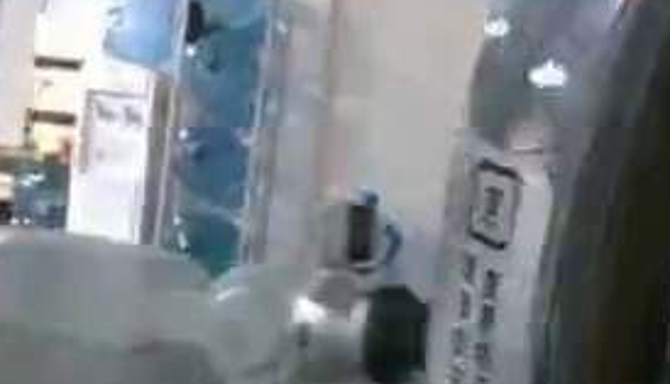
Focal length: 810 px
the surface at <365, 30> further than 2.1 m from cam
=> yes
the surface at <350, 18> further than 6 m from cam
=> no
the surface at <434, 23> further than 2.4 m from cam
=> yes
